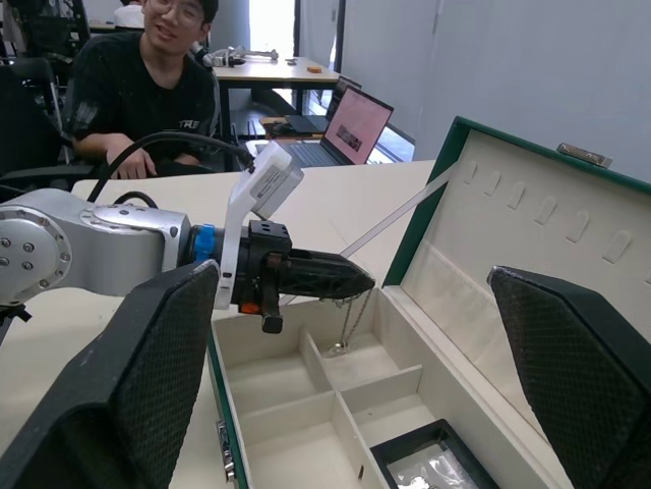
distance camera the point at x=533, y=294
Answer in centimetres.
Roughly 8.4 cm from the viewpoint.

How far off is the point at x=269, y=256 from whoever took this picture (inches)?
Around 10.3 in.

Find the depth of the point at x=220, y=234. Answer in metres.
Close to 0.262 m.

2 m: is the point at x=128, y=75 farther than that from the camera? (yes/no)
no

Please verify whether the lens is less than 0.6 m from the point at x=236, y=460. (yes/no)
yes

